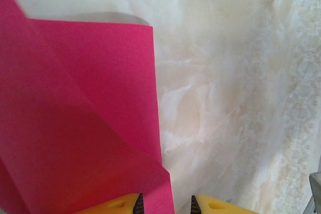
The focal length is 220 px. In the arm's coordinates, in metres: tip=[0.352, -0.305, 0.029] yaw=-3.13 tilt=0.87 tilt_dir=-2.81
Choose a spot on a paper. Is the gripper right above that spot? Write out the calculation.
Paper: at (74, 129)
Where the gripper would land: (152, 197)
Offset right in the image ≈ -0.032 m
Offset up in the image ≈ 0.037 m
Image right, in the arm's axes = (cos(yaw), sin(yaw)) = (cos(-3.13), sin(-3.13)) = (-1.000, -0.012)
Image up, in the arm's axes = (-sin(yaw), cos(yaw)) = (0.012, -1.000)
Move = offset right * image right + offset up * image up = -0.032 * (-1.000, -0.012) + 0.037 * (0.012, -1.000) = (0.032, -0.037) m
New position = tip + move = (0.352, -0.305) + (0.032, -0.037) = (0.384, -0.342) m
Length of the move = sqrt(0.032^2 + (-0.037)^2) = 0.049 m
Lined up (within 0.02 m)? 0.049 >= 0.02, so no
